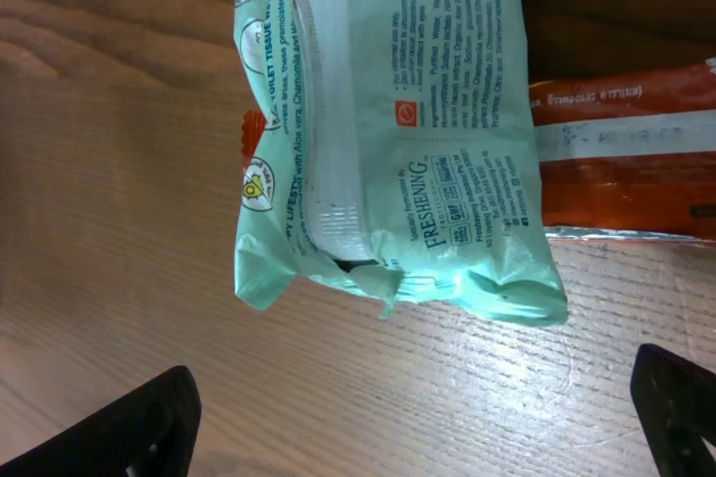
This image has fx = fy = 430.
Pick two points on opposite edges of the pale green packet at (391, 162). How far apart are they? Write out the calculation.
Actual size ~ 6.3 cm
Opposite edges: (252, 162), (537, 162)
Size in the image = 537 - 252 = 285 px
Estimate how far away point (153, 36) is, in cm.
17.6
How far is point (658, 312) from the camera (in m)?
0.12
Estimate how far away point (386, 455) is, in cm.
18.5
